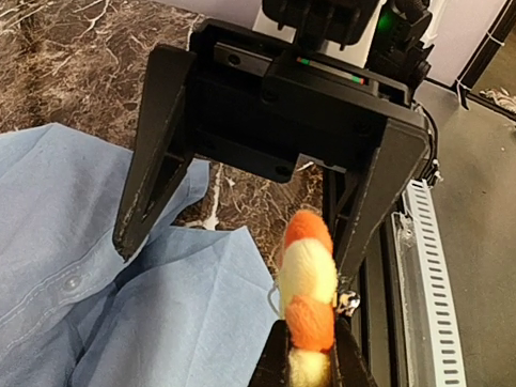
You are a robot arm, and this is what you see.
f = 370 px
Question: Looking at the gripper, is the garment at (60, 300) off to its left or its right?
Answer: left

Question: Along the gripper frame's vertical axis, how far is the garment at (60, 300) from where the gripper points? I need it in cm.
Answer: 5.3 down

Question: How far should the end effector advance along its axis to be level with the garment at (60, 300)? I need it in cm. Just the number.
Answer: 4.5

